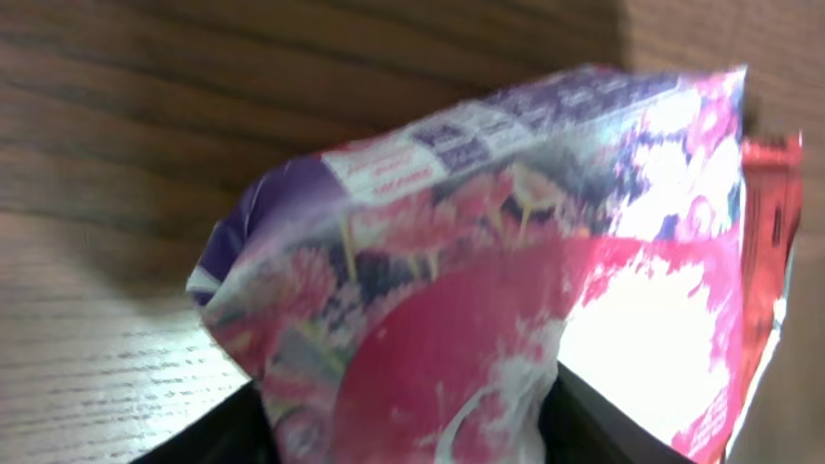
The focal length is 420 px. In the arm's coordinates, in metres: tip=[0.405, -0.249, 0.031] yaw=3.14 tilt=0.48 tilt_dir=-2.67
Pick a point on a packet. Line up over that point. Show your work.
Packet: at (525, 221)
Going straight down, the gripper lands at: (411, 381)
Error right in the picture ≈ 0.018 m
Error up in the picture ≈ 0.038 m
Picture right, in the arm's axes = (cos(yaw), sin(yaw)) = (cos(3.14), sin(3.14)) = (-1.000, 0.002)
Picture up, in the arm's axes = (-sin(yaw), cos(yaw)) = (-0.002, -1.000)
Move = error right × picture right + error up × picture up = 0.018 × (-1.000, 0.002) + 0.038 × (-0.002, -1.000) = (-0.018, -0.038) m
New position = tip + move = (0.405, -0.249) + (-0.018, -0.038) = (0.387, -0.287) m
Length of the move = √((-0.018)² + (-0.038)²) = 0.042 m
Lined up before moving (within 0.02 m)? 0.042 ≥ 0.02, so no
